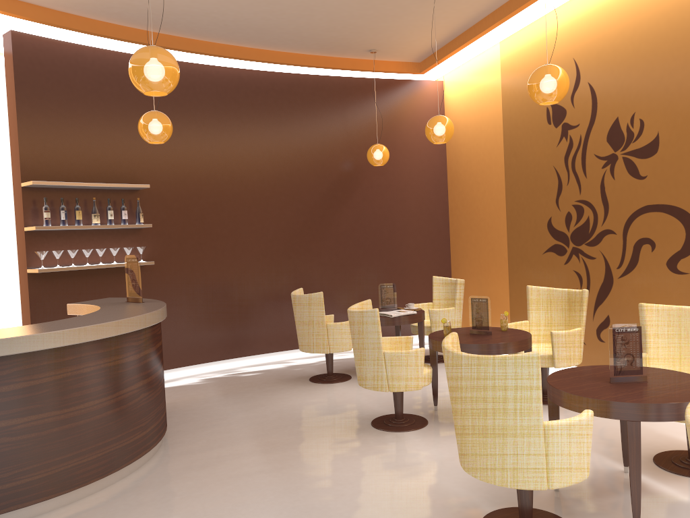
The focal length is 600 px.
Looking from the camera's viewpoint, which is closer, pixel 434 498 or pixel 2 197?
pixel 434 498

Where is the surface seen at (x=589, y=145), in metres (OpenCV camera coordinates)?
(2.43, -1.13, 5.93)

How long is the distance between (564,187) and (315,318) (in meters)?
2.98

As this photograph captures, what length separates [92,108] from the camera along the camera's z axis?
6.56 metres

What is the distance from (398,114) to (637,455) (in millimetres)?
6386

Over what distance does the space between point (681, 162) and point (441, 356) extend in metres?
3.66

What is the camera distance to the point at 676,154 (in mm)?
4954

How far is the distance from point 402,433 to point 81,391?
7.89 feet

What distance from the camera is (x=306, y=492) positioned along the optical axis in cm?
373

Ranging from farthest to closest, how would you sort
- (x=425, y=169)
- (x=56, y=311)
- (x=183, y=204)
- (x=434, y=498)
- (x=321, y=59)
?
(x=425, y=169) > (x=321, y=59) > (x=183, y=204) > (x=56, y=311) > (x=434, y=498)

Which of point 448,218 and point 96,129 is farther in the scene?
point 448,218

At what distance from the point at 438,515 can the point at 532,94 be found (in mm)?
2988

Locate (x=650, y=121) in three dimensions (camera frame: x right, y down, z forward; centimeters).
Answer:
(265, -119, 519)

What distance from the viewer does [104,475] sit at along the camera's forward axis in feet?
12.8

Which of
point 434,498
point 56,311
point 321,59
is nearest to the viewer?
point 434,498

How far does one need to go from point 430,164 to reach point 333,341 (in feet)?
11.7

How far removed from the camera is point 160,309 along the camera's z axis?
15.1 feet

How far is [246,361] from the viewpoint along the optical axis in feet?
25.7

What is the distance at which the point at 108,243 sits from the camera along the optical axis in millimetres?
6669

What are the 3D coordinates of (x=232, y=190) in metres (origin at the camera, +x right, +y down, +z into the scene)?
(-1.44, -0.87, 7.61)

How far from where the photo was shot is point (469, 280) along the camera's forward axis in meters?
8.39

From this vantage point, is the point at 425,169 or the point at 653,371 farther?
the point at 425,169

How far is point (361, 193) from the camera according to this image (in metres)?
8.40
